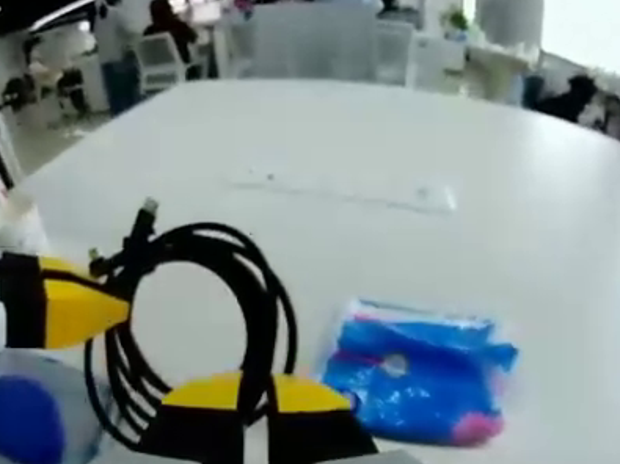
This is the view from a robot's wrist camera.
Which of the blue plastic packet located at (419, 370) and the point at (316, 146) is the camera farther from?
The point at (316, 146) is more distant.
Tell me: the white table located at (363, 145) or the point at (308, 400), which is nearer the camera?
Going with the point at (308, 400).
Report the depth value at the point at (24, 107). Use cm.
Maybe 344.3 centimeters.
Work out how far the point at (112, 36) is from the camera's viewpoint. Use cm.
Maybe 249.5 centimeters.
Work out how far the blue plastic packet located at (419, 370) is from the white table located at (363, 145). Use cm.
Looks like 39.0 centimeters.
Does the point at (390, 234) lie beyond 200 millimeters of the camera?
yes
